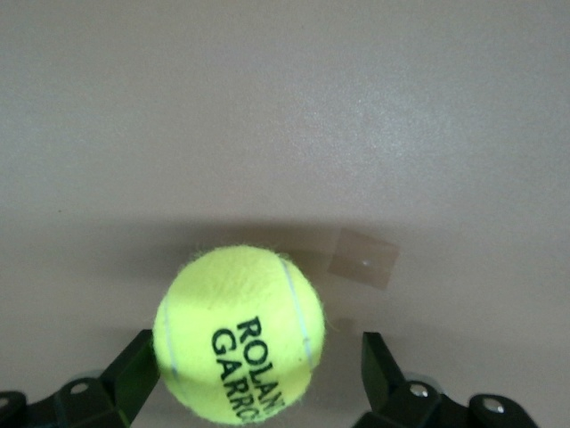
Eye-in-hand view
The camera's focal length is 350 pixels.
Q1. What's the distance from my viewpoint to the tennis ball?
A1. 0.113 meters

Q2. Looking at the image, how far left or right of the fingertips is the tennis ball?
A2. left 0.006 meters

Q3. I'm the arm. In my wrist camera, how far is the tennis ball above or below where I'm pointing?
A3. up 0.027 meters

